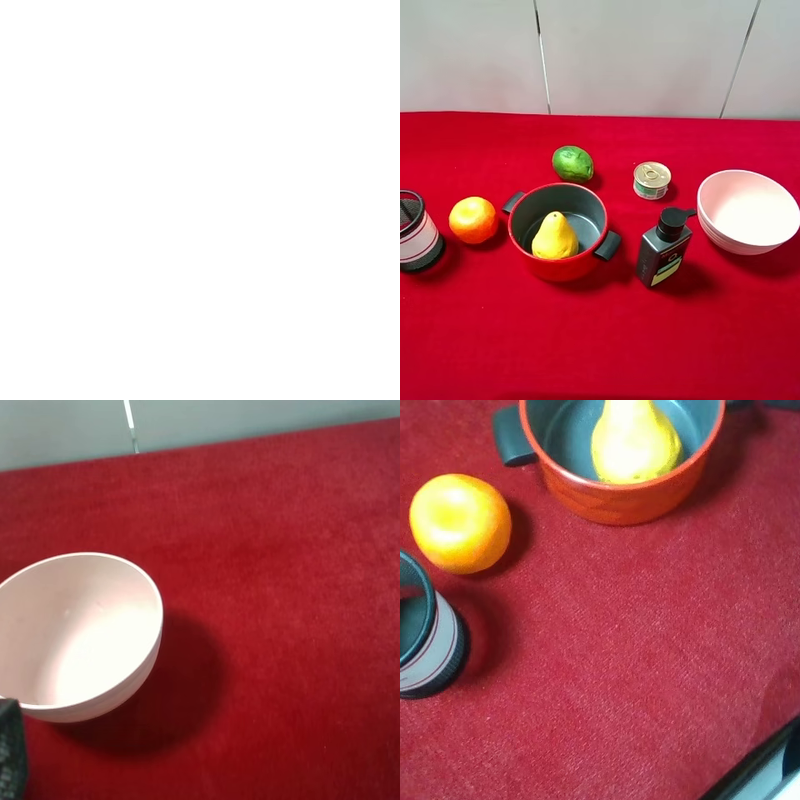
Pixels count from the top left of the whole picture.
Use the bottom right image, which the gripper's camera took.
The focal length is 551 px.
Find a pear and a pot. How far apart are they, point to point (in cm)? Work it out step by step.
Pear: pixel (633, 440), depth ≈ 39.0 cm
Pot: pixel (619, 495), depth ≈ 38.6 cm
Difference in the image plane ≈ 4.0 cm
Depth difference = 39.0 − 38.6 = 0.4 cm
Distance = √(difference in the image plane² + depth difference²) = √(4.0² + 0.4²) = 4.0 cm
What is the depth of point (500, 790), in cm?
39.6
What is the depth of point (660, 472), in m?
0.404
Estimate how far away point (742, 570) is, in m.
0.427
